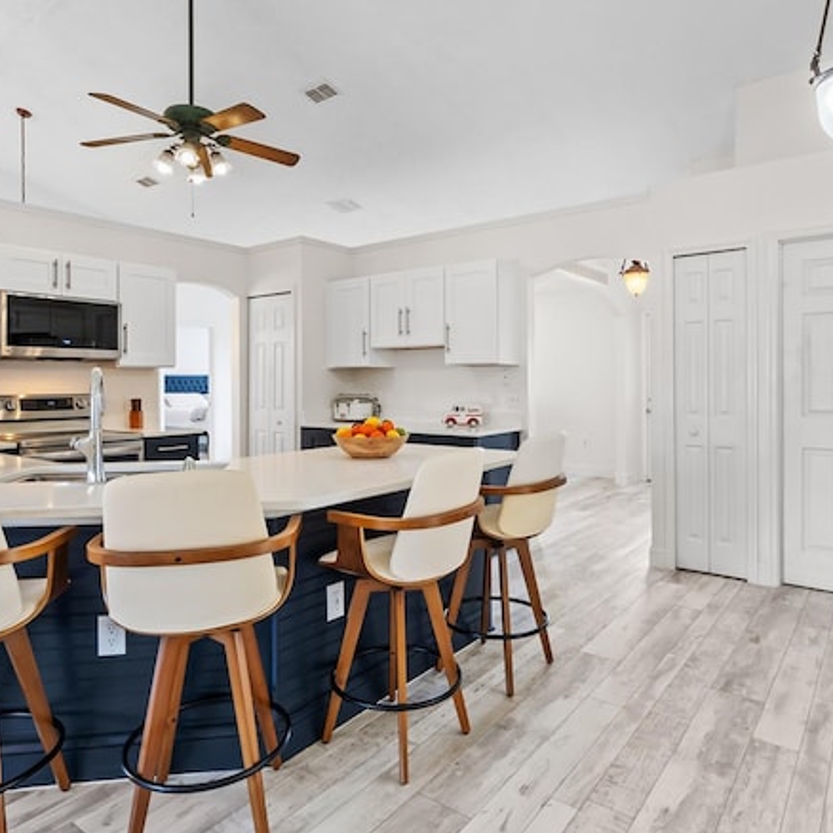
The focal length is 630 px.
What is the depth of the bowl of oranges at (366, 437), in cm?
273.6
